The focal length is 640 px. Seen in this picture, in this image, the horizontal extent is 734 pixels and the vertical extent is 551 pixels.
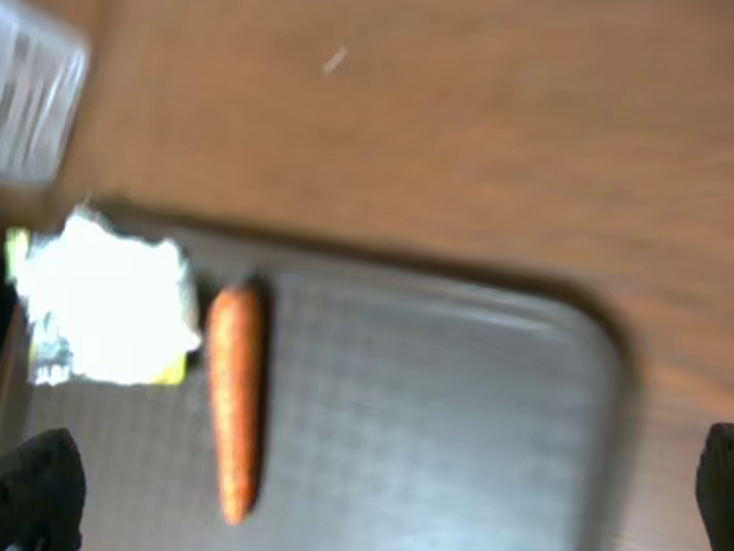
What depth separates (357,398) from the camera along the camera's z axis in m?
0.36

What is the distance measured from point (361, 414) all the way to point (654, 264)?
171mm

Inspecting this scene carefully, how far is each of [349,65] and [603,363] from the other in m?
0.22

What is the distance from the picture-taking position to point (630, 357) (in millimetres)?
300

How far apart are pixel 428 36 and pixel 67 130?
0.29 meters

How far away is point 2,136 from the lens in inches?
17.00

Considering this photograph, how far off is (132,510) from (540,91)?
0.36 metres

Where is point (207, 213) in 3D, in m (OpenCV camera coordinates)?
(-0.104, -0.041, 0.418)

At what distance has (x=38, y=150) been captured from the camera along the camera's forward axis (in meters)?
0.46

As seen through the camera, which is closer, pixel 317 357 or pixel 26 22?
pixel 317 357

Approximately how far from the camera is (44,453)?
0.09 m

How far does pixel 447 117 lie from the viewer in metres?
0.35

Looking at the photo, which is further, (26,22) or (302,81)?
(26,22)

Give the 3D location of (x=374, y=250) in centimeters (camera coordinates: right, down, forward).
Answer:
(0.5, -1.4, 36.3)

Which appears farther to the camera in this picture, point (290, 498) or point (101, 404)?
point (101, 404)

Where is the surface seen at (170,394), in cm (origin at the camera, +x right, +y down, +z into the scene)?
(-12.7, 7.7, 41.7)

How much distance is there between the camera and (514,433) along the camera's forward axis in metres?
0.32

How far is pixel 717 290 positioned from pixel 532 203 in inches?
3.71

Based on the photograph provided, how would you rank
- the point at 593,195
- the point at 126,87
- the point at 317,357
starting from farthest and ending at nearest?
the point at 126,87 → the point at 317,357 → the point at 593,195

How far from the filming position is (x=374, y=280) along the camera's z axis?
0.36 meters

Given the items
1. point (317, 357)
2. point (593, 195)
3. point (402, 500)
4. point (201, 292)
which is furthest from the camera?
point (201, 292)

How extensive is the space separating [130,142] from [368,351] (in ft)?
0.79

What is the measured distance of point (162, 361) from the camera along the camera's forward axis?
0.39 m
